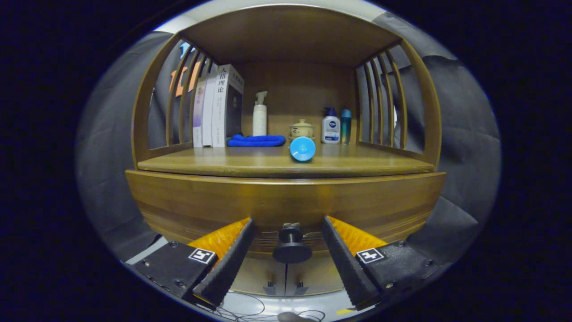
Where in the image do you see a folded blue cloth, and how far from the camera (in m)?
(256, 140), 0.350 m

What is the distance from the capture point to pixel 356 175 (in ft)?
0.492

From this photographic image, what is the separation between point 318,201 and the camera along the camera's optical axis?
5.47 inches

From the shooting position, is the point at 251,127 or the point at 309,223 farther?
the point at 251,127

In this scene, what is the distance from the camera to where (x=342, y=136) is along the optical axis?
19.14 inches

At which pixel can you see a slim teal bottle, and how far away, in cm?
[346, 125], 47.1 cm

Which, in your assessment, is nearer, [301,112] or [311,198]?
[311,198]

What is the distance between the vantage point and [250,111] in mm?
462

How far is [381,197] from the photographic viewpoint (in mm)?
142

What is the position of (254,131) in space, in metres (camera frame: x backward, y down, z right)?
(-0.435, -0.116, -0.111)

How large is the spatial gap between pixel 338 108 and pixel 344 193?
0.441 meters

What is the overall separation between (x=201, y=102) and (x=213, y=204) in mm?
330

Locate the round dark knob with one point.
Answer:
[292,247]

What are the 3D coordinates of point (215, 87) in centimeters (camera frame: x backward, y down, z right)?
(-29.1, -23.1, -19.9)

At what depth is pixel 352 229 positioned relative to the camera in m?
0.108

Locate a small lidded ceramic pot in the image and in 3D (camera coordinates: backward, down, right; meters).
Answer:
[302, 129], at (-0.410, -0.115, 0.036)

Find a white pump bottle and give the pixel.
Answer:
(259,115)

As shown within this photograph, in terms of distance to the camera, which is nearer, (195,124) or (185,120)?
(185,120)

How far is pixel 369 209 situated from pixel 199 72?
0.536 metres

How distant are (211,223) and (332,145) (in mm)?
379

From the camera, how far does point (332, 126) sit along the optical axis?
45.1 cm

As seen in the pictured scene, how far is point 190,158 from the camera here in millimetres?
190
